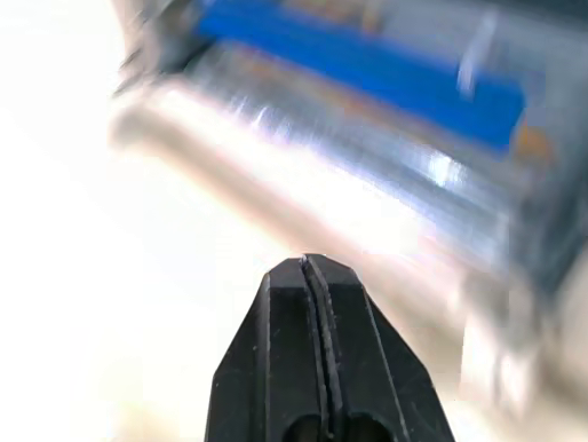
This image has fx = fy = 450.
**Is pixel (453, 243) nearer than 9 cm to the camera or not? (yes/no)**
No.

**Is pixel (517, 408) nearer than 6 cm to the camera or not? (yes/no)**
No.

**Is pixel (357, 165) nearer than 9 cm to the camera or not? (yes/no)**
No.

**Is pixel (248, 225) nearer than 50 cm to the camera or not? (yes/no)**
Yes.

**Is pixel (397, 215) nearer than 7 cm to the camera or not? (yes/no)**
No.

